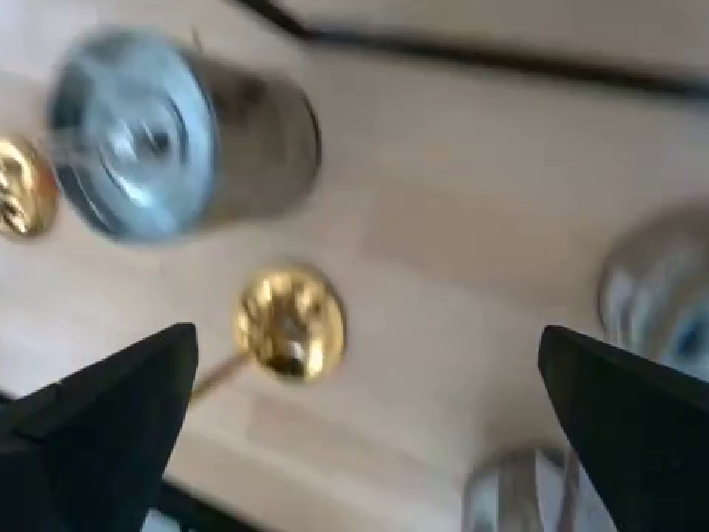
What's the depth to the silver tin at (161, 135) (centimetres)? Around 16.0 cm
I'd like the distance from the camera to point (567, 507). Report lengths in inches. Around 6.3 in
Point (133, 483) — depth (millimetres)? Around 78 mm
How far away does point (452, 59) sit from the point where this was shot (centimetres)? Around 20.8 cm
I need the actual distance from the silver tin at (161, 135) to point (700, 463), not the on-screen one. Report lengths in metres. Around 0.163 m
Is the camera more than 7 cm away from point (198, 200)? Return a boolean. True
